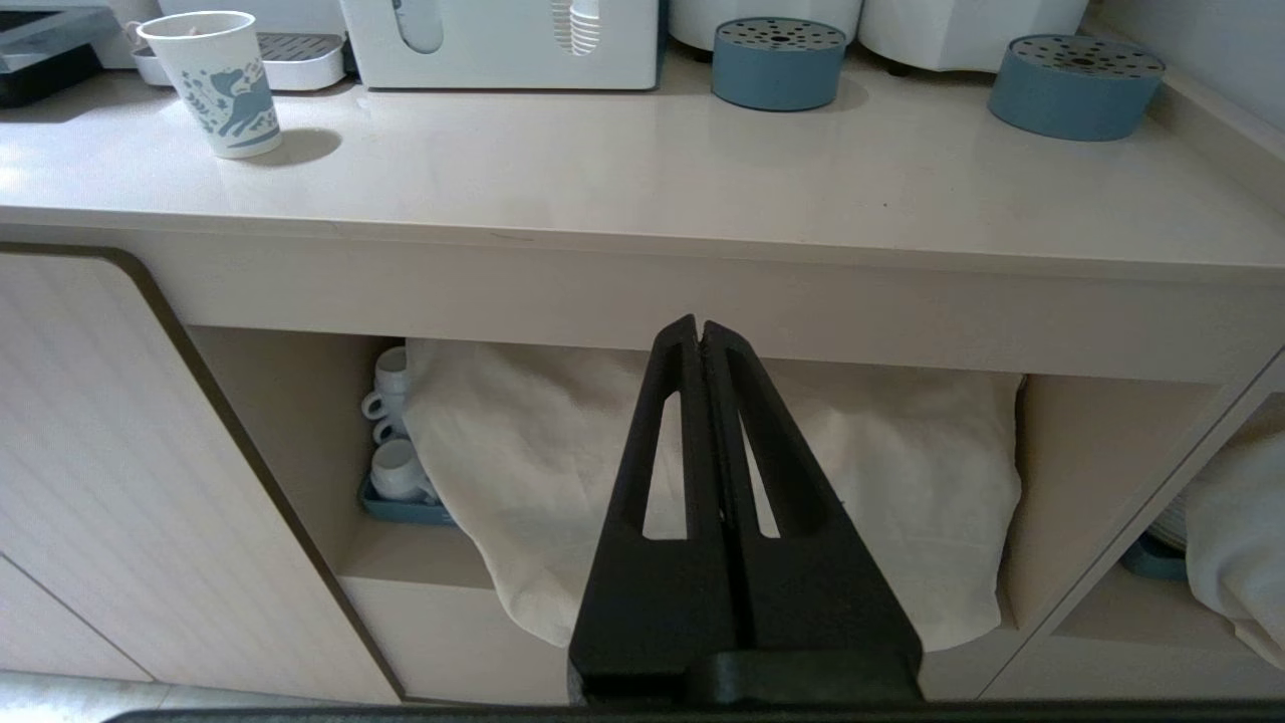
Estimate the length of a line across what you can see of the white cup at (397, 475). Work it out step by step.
Real size ≈ 7.9 cm
Edges: (382, 444), (410, 501)
Apparent size = √((410 − 382)² + (501 − 444)²) = 64 px
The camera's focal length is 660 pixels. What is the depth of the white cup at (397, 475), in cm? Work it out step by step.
Distance from the camera = focal length × real size / apparent size = 660 × 7.9 / 64 = 81.5 cm
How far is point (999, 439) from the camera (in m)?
0.712
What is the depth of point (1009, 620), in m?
0.731
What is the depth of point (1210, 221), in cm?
43.5
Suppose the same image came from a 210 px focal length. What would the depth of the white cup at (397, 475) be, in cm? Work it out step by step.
Distance from the camera = focal length × real size / apparent size = 210 × 7.9 / 64 = 25.9 cm
